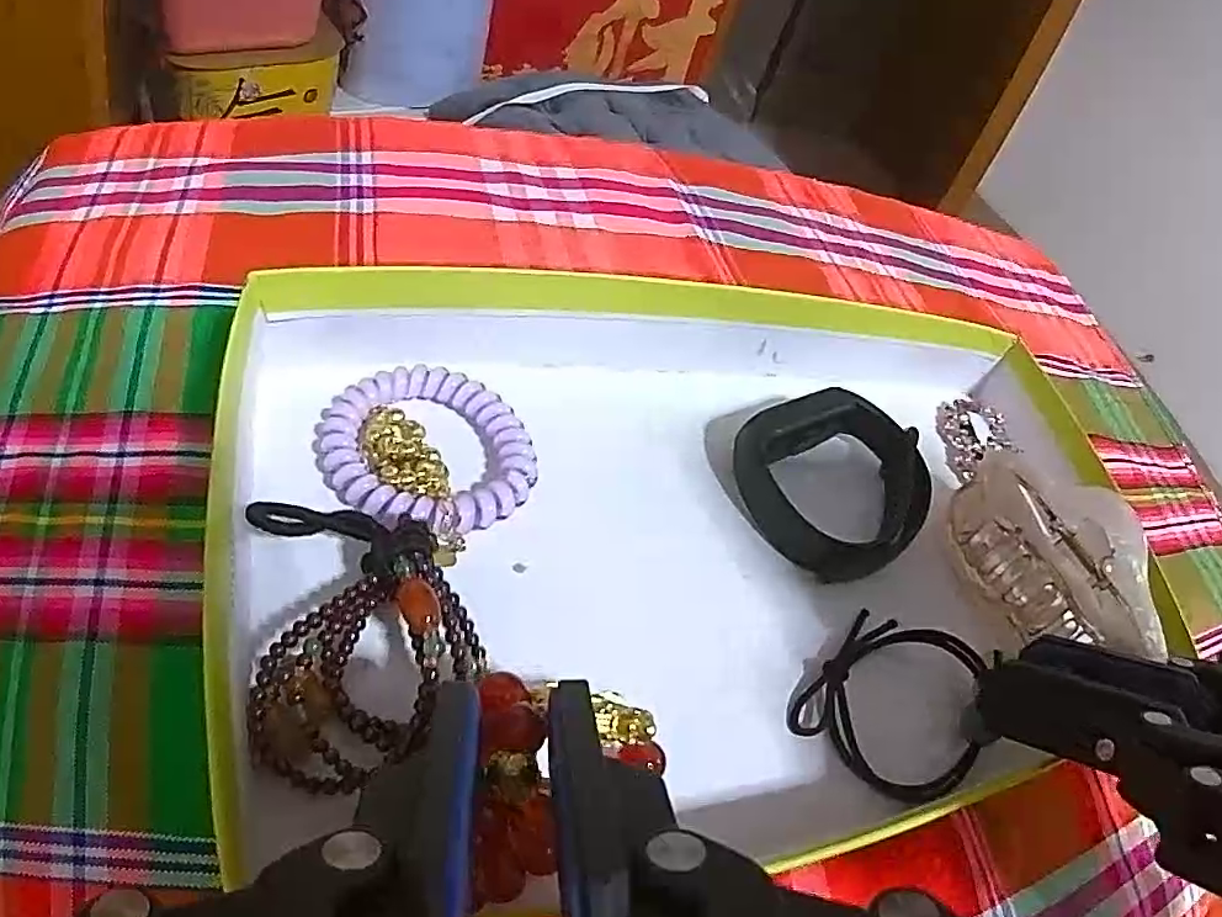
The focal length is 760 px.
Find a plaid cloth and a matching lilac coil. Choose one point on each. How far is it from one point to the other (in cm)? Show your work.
Plaid cloth: pixel (6, 759), depth: about 12.4 cm
Matching lilac coil: pixel (484, 503), depth: about 18.3 cm
Gap across the image: about 11.1 cm
Depth gap = 18.3 - 12.4 = 5.9 cm
Total distance = sqrt(gap across the image^2 + depth gap^2) = sqrt(11.1^2 + 5.9^2) = 12.6 cm
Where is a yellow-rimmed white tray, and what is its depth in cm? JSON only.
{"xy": [628, 576], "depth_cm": 18.4}
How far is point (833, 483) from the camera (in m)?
0.219
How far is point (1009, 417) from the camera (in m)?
0.257
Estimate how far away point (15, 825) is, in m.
0.117
